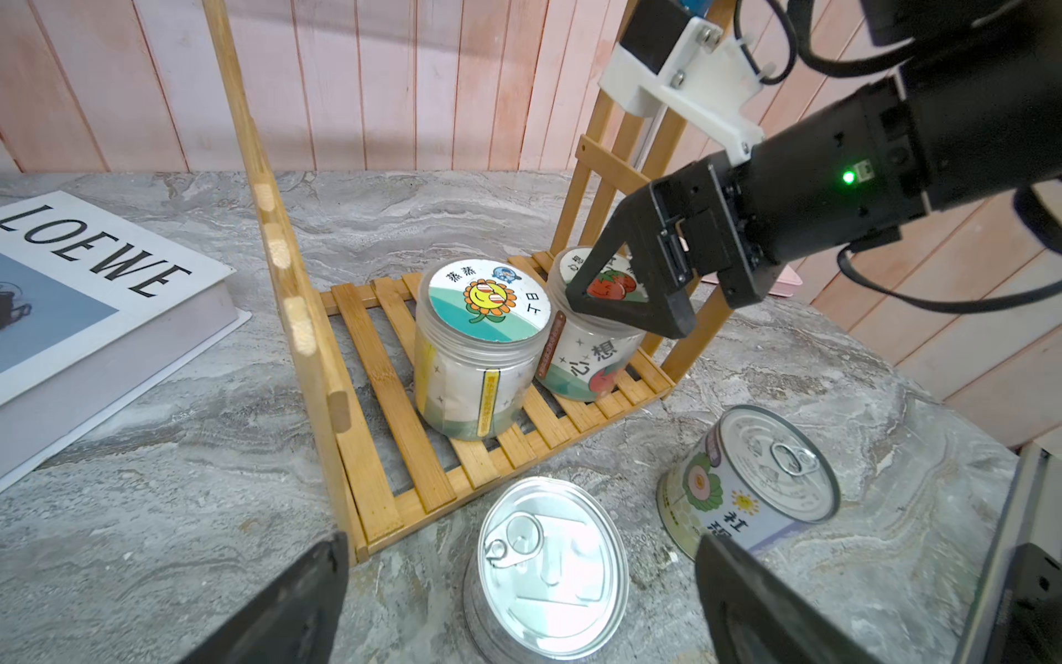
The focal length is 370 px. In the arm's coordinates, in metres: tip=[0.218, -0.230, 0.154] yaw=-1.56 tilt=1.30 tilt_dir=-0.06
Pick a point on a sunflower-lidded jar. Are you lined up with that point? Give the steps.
Sunflower-lidded jar: pixel (484, 310)
Spot straight below the gripper: (459, 661)
Gap right in the image: about -0.014 m (measured in the arm's xy plane; from this camera angle, the point appears right of the landing spot)
Gap up in the image: about 0.127 m
Image right, in the arm's axes = (cos(yaw), sin(yaw)) = (cos(-1.56), sin(-1.56)) = (0.011, -1.000)
Image up, in the arm's axes = (-sin(yaw), cos(yaw)) = (1.000, 0.011)
Move = gap right * image right + gap up * image up = -0.014 * (0.011, -1.000) + 0.127 * (1.000, 0.011) = (0.127, 0.015) m
Target = tip + move = (0.218, -0.230) + (0.127, 0.015) = (0.345, -0.215) m
Length of the move = sqrt(0.127^2 + 0.015^2) = 0.128 m
Lined up (within 0.02 m)? 0.128 >= 0.02, so no
